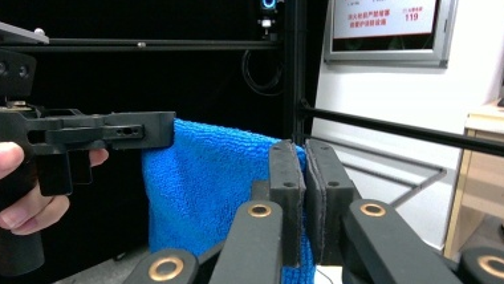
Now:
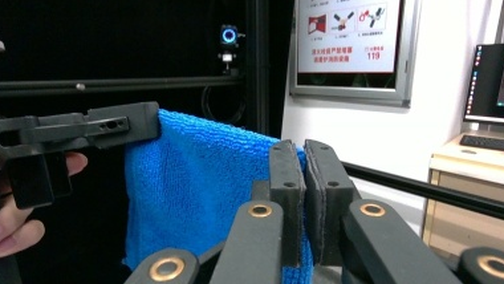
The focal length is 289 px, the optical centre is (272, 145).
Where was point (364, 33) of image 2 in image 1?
out of view
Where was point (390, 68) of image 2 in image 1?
[428, 28]
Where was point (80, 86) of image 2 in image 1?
[141, 45]
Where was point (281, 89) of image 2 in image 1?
[318, 54]
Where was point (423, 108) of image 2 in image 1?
[462, 67]
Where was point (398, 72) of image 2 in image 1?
[436, 32]
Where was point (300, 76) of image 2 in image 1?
[335, 42]
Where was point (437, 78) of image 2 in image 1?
[476, 38]
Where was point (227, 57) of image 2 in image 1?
[266, 23]
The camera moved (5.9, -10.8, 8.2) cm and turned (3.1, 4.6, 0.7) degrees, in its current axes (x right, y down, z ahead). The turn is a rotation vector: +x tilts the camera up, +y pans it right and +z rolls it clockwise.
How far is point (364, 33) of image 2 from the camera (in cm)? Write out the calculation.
In image 1: out of view, so can't triangulate
Estimated depth ≈ 120.0 cm
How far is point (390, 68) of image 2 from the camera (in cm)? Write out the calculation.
In image 1: (428, 28)
Lens distortion: small
Without the rotation = (428, 28) rotated by (-3.1, -4.6, -0.7) degrees = (395, 48)
Shift in y = 48 - 68 = -20 px
Pixels from centre = 48 - 145 = -97 px
Depth = (focal length × move down - pixels from centre × move ahead) / shift = (289 × (-10.8) - (-97) × 8.2) / (-20) = (-3121.2 - (-795.4)) / (-20) = -2325.8 / (-20) = 116.3 cm
